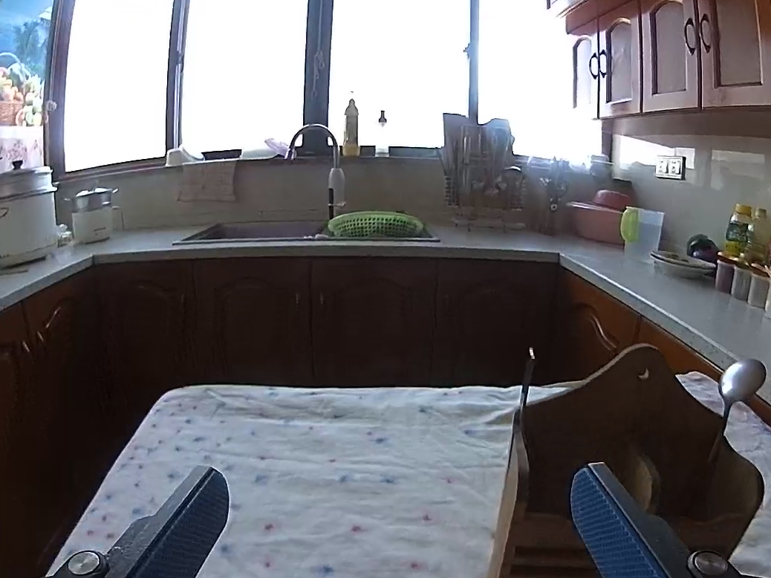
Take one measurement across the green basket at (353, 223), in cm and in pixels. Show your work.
True span ≈ 29.3 cm
Edges: (327, 225), (422, 223)
Span in the image = √((422 - 327)² + (225 - 223)²) = 95 px
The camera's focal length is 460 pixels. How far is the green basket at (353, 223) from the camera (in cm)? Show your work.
Distance = focal length · true span / span in the image = 460 · 29.3 / 95 = 141.9 cm
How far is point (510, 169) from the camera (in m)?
1.50
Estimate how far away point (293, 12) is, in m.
1.58
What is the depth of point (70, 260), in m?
1.12
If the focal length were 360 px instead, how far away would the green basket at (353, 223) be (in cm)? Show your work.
Distance = focal length · true span / span in the image = 360 · 29.3 / 95 = 111.0 cm
